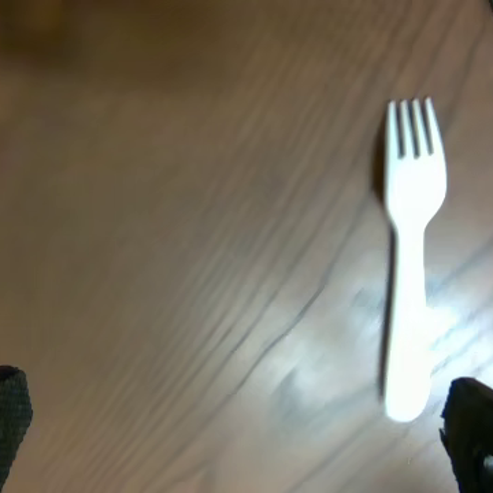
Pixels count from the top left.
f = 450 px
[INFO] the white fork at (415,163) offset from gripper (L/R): Right by 77 millimetres
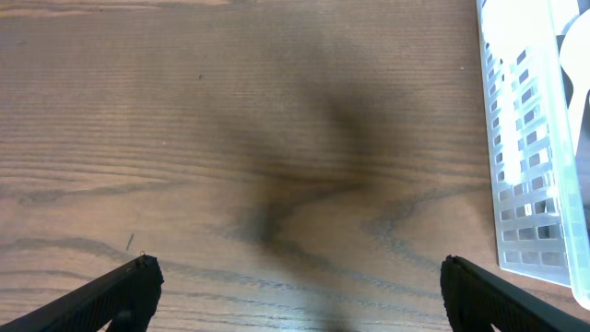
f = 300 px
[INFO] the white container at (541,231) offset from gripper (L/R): Right by 137 millimetres
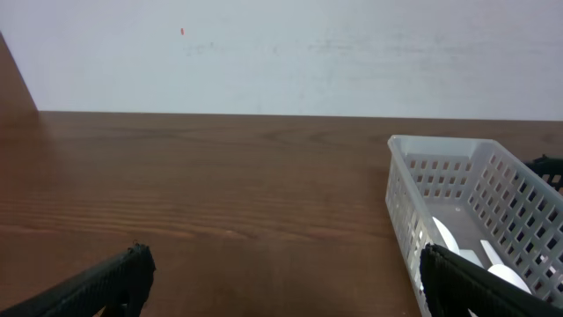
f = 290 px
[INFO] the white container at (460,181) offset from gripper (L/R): Right by 225 millimetres
